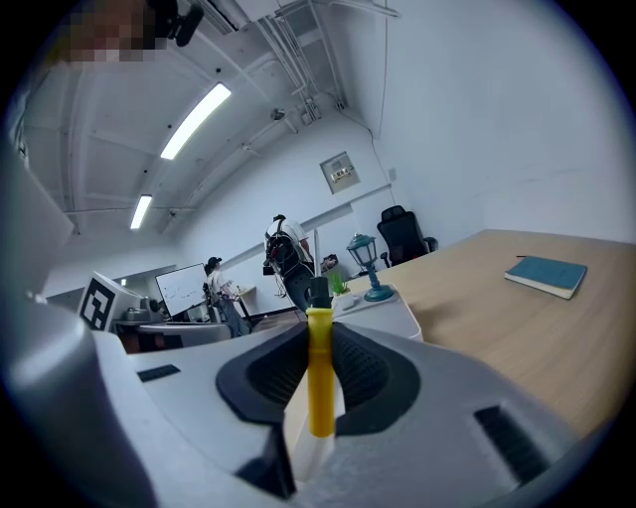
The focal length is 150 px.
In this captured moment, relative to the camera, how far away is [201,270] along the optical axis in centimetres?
311.7

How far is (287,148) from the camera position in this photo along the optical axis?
230.7 centimetres

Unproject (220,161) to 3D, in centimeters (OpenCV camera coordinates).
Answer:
(-182.0, -161.9, 220.9)

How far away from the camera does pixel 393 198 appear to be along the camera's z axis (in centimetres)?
198.0

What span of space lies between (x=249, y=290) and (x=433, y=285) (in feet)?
10.503

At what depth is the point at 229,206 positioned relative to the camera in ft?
9.281

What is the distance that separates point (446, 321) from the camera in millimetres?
271

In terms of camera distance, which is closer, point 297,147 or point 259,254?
point 297,147

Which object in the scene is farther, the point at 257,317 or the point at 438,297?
the point at 257,317

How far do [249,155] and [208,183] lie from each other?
112.7 centimetres

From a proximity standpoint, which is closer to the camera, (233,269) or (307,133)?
(307,133)

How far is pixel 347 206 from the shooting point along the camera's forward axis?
226.3 cm

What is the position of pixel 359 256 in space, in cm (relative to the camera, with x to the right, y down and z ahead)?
(10.3, 1.9, 37.3)

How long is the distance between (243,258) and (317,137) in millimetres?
2725

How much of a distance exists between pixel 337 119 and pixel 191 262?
4.939 m

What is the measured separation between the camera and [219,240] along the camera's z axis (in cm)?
304.0

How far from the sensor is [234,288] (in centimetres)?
314.3

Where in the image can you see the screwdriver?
(320, 382)
